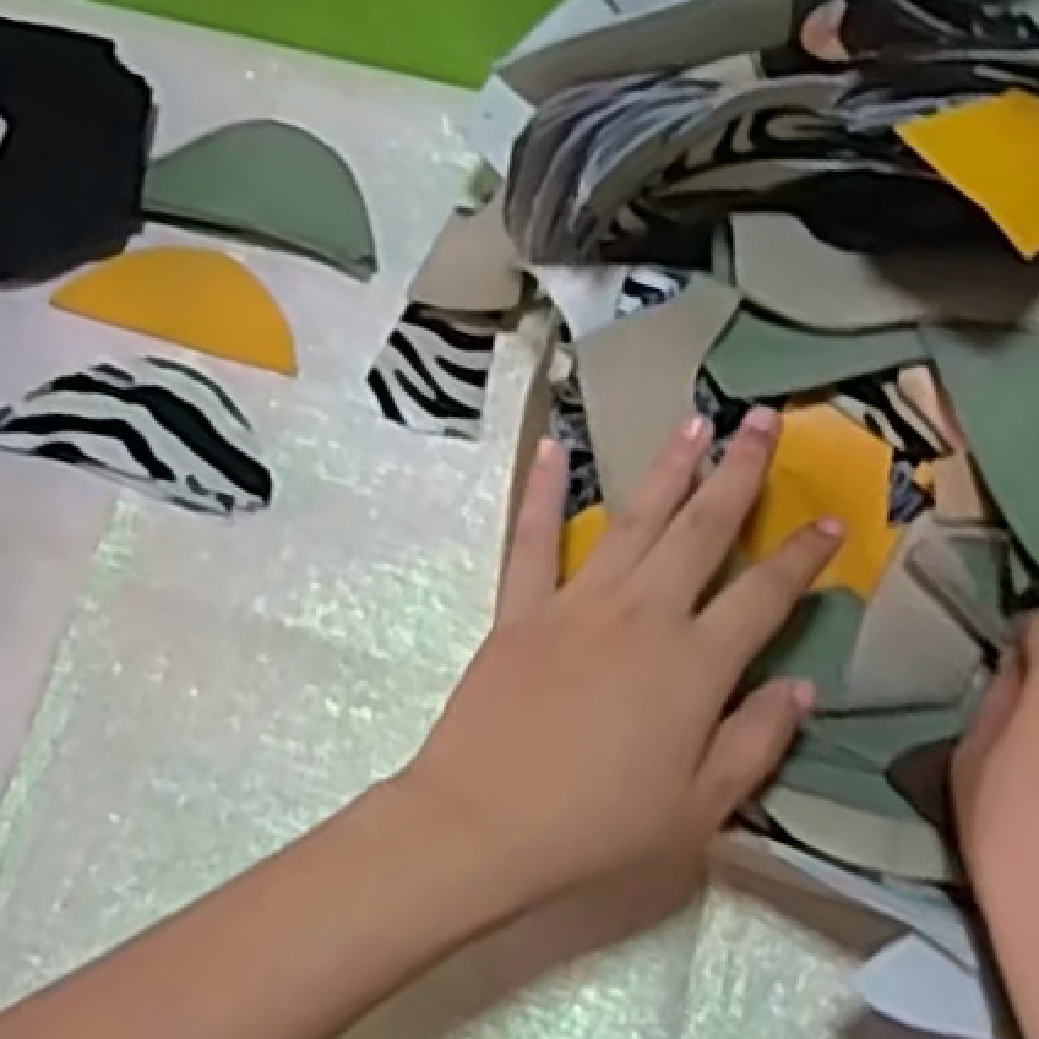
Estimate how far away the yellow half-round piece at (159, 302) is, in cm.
69.0
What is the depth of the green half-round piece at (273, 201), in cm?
70.2
